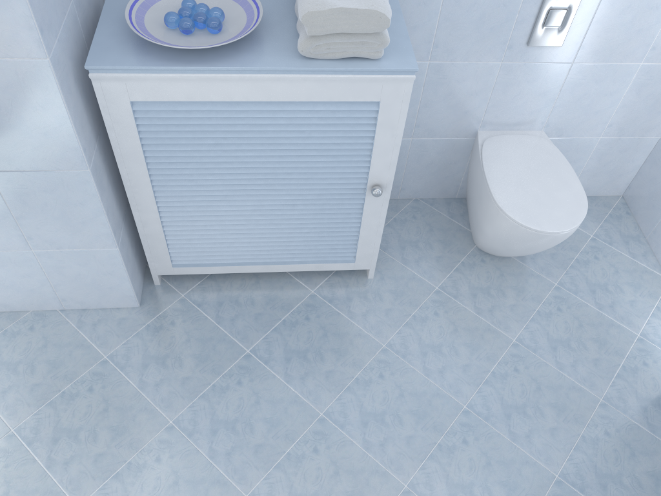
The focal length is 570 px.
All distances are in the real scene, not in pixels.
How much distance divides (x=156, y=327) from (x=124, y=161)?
0.63 metres

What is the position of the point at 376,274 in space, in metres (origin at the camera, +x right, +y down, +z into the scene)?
(0.17, 0.10, 2.19)

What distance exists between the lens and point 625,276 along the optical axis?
2256 mm

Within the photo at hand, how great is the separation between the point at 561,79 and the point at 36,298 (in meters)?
1.97

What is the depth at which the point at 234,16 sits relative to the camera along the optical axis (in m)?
1.51

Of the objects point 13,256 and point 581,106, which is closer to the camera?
point 13,256

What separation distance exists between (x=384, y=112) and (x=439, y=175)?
33.5 inches

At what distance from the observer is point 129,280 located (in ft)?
6.25

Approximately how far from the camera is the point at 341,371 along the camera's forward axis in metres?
1.92

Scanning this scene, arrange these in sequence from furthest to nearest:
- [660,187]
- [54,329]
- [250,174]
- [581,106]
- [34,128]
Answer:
[660,187] → [581,106] → [54,329] → [250,174] → [34,128]

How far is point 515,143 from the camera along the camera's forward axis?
83.6 inches

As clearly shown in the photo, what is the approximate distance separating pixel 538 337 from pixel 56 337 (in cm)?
168

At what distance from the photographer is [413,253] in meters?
2.26

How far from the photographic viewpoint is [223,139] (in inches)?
62.7

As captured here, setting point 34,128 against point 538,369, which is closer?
point 34,128

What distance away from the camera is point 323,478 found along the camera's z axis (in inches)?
67.0

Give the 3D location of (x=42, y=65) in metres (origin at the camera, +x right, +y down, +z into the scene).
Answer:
(-0.63, -0.40, 1.26)

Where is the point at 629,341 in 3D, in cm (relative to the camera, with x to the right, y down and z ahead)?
(108, 34, 207)

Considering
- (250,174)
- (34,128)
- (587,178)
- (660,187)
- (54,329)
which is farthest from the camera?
(587,178)

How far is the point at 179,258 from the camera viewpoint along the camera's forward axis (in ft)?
6.52

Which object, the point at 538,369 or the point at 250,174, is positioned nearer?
the point at 250,174

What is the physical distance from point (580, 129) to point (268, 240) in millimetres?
1284

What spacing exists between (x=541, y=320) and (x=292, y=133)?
1.17m
